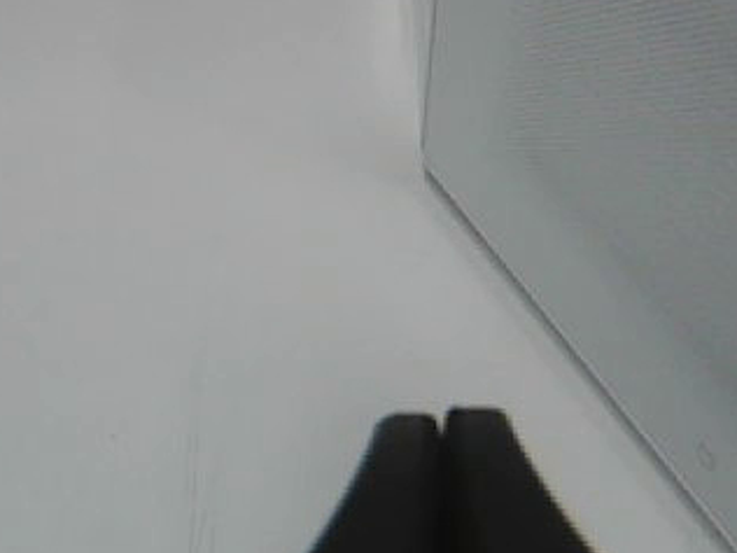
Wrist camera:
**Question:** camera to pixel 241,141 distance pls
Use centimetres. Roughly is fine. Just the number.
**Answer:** 51

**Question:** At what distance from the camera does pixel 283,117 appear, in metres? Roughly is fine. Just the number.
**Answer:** 0.52

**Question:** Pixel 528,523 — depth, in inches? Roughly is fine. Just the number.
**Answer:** 4

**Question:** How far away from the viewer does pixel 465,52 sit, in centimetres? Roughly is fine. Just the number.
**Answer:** 42

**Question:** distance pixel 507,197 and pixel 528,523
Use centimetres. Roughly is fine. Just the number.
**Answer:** 35

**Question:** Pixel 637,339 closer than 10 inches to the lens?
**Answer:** Nope.

